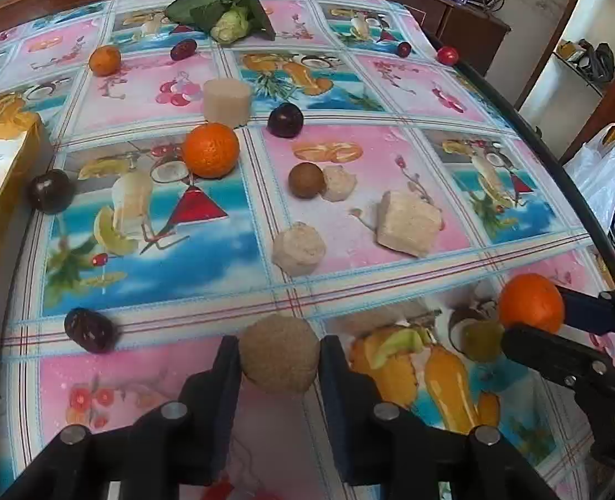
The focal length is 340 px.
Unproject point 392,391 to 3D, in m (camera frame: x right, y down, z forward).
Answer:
(0.042, 0.068, 0.152)

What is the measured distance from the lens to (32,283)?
0.457 feet

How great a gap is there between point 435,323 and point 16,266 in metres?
0.241

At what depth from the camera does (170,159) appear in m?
0.204

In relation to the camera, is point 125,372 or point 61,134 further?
point 61,134

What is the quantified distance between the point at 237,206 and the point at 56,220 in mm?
113

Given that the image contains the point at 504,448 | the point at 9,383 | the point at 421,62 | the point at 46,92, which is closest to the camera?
the point at 504,448

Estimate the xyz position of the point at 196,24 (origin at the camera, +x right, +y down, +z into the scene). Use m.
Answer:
(-0.127, -0.273, 0.327)

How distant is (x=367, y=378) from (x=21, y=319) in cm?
16.9

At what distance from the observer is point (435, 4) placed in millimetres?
1028

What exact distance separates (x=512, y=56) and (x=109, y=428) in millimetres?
1797

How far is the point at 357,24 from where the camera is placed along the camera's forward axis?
0.410m

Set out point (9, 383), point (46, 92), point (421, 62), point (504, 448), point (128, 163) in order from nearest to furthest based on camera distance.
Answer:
point (504, 448), point (9, 383), point (128, 163), point (46, 92), point (421, 62)

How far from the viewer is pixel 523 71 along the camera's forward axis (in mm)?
1174

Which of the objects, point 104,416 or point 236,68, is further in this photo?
point 236,68

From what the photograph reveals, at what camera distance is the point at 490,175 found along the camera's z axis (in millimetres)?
273

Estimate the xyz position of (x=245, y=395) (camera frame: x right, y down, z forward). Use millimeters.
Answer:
(-26, 64, 138)

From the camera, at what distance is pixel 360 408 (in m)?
0.079

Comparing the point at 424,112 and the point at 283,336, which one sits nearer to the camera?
the point at 283,336

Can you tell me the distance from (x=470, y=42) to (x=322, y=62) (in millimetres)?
1300

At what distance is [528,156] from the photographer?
0.318 meters

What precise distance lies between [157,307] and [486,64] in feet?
5.685

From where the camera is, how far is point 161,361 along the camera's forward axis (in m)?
0.137
